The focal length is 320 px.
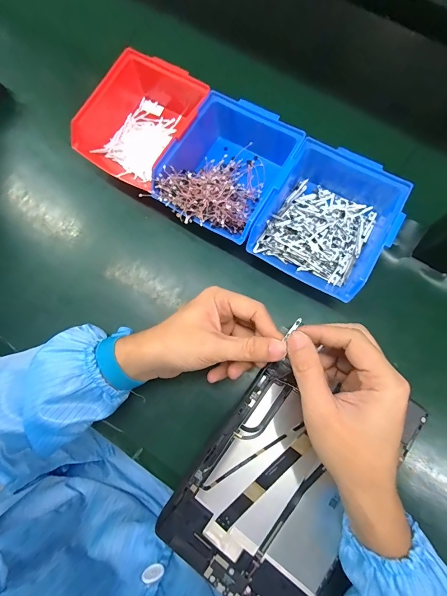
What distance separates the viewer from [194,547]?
287mm

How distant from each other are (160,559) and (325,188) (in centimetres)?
43.6

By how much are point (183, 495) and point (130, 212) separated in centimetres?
31.7

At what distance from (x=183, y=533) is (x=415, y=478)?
0.794 ft

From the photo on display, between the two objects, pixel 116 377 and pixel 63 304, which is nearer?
pixel 116 377

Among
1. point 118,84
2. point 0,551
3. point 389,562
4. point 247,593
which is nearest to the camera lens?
point 389,562

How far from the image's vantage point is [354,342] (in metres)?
0.23

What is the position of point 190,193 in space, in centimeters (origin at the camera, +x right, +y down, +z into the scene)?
(-3.6, -11.5, 34.6)

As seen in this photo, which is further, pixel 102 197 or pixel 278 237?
pixel 102 197

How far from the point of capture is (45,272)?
1.275 ft

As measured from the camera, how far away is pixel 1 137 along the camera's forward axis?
0.43 metres

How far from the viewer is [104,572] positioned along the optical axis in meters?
0.28

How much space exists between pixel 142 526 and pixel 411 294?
395mm

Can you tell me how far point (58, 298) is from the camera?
38.4 centimetres

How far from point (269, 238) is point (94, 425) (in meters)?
0.28

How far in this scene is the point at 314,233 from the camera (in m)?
0.36

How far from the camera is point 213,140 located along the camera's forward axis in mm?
401

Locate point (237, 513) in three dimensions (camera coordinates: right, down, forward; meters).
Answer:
(0.013, 0.200, 0.293)

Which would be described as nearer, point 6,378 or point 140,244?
point 6,378

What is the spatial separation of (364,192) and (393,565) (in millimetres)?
351

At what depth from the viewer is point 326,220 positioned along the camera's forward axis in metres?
0.37

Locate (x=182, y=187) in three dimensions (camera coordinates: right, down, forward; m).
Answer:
(-0.045, -0.121, 0.345)

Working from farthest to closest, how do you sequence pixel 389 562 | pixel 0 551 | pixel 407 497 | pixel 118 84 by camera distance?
pixel 118 84 → pixel 407 497 → pixel 0 551 → pixel 389 562
